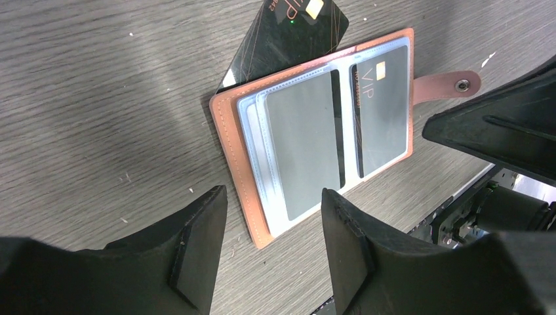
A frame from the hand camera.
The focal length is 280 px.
- Say how far the tool tip is from the black card at pixel (x=297, y=29).
- 91 millimeters
- Given the gripper's current pointing direction, how far ahead of the fingertips is the card holder at pixel (x=288, y=117)?
- 39 millimeters
- How far do I need to slide sideways to line up with the card holder at pixel (x=288, y=117)?
- right: 9 millimeters
